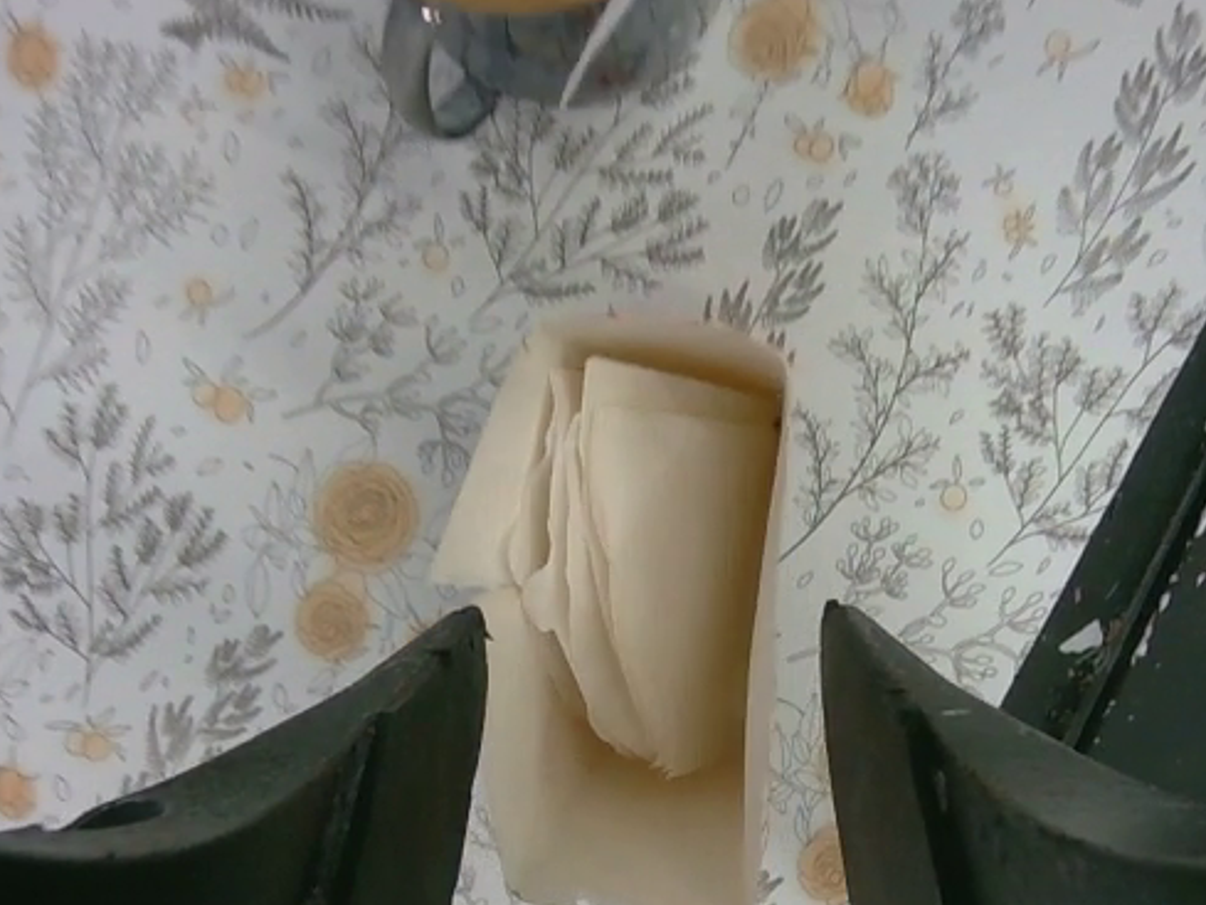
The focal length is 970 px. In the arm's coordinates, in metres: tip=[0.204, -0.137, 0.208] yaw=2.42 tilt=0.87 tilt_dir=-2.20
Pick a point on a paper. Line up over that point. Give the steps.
Paper: at (635, 634)
Where the gripper would land: (696, 587)
Offset right in the image: about -0.016 m
Offset up in the image: about -0.012 m
Image right, in the arm's axes = (cos(yaw), sin(yaw)) = (cos(2.42), sin(2.42)) = (-0.751, 0.661)
Image up, in the arm's axes = (-sin(yaw), cos(yaw)) = (-0.661, -0.751)
Move = offset right * image right + offset up * image up = -0.016 * (-0.751, 0.661) + (-0.012) * (-0.661, -0.751) = (0.020, -0.002) m
Goal = tip + move = (0.204, -0.137) + (0.020, -0.002) = (0.224, -0.139) m
Distance to move = sqrt(0.020^2 + (-0.002)^2) = 0.02010 m
Lined up to begin with (within 0.02 m)? 0.02010 >= 0.02, so no
